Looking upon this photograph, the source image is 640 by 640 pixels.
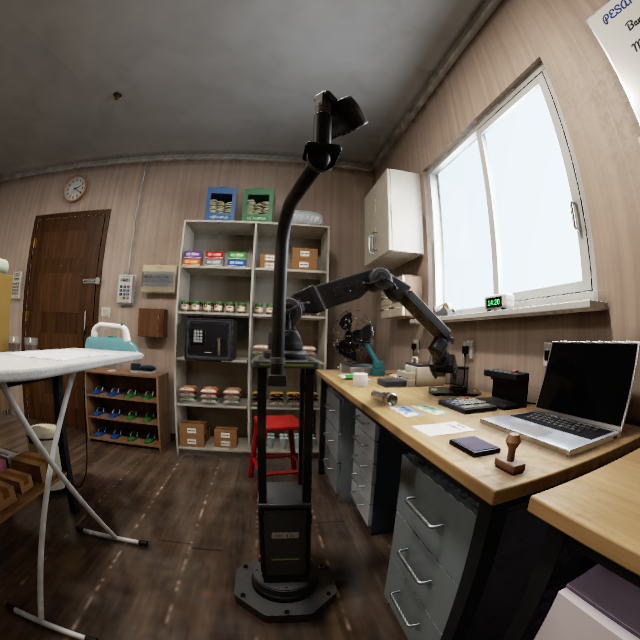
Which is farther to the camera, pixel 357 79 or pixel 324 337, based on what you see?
pixel 324 337

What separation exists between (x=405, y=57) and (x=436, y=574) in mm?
2388

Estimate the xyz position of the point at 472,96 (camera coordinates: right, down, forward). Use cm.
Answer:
(80.2, -117.5, 132.3)

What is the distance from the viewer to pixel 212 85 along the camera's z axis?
1.774 meters

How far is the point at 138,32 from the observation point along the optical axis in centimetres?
116.1

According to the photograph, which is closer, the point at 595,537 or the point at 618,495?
the point at 595,537

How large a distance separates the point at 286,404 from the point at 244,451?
0.504m

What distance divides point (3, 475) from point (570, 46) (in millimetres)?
2822

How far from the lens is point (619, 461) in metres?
0.399

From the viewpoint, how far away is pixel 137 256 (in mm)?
2611

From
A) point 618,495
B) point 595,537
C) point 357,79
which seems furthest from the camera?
point 357,79

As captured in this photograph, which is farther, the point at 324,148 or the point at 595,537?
the point at 324,148

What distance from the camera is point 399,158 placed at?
7.812 feet

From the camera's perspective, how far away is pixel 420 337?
2.036 metres

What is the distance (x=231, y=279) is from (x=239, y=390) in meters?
0.936

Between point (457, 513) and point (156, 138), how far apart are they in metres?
3.192

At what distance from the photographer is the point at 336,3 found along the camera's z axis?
1125 mm

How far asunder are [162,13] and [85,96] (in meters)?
1.021

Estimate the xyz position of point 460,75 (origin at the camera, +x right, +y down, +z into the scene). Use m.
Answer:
(0.799, -1.390, 1.391)

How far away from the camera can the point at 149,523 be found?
127.8 centimetres

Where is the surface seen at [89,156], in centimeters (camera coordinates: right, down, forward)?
(-228.4, -162.0, 241.9)

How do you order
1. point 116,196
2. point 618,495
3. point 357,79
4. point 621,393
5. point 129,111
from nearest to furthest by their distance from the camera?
point 618,495 < point 621,393 < point 357,79 < point 129,111 < point 116,196

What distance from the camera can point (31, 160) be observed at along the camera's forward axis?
7.175 feet
